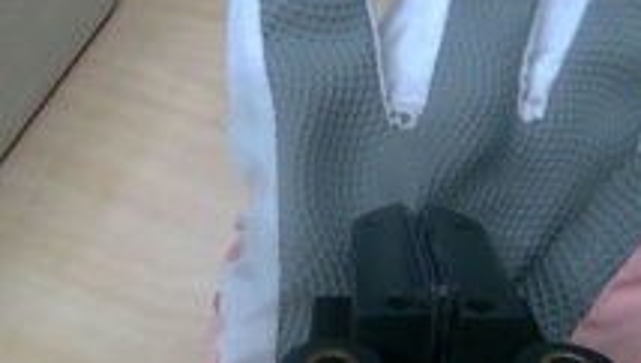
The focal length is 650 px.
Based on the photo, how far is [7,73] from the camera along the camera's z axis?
0.30 metres

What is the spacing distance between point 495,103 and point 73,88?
26.8 cm

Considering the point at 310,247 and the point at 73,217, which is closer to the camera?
the point at 310,247

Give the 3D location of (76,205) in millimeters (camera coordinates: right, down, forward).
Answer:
(-109, 11, 295)

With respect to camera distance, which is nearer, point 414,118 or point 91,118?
point 414,118

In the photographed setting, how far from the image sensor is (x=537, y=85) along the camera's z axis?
0.13 m

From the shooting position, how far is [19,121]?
31.9 centimetres

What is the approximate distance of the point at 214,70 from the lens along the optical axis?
0.33 m

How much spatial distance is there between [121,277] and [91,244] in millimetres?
24

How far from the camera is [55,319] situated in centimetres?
26.5

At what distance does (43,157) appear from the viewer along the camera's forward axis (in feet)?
1.03

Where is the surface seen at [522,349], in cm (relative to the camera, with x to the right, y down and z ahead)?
(2.3, 2.0, 7.3)

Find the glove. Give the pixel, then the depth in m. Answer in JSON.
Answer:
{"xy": [492, 127], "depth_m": 0.121}

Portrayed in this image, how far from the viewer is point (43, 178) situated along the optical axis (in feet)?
1.01

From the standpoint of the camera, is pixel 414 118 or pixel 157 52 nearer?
pixel 414 118

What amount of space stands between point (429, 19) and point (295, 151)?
0.133 feet

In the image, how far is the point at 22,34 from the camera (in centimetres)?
30.7

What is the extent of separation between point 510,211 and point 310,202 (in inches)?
1.62
